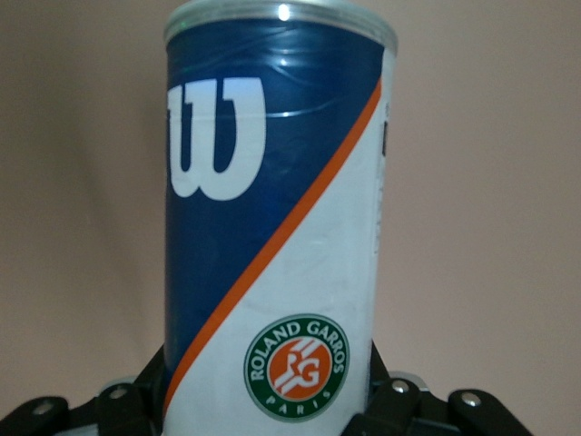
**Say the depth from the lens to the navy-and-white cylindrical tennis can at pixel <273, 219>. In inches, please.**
About 3.6 in from the camera.

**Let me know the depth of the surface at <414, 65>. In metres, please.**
Roughly 0.270 m.

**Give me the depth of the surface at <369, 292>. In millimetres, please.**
Estimated at 109 mm.

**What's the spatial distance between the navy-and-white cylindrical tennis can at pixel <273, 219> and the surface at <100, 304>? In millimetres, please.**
I get 247 mm.

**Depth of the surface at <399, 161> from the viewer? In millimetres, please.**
Its depth is about 270 mm.

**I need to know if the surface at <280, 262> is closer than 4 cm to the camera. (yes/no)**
No.

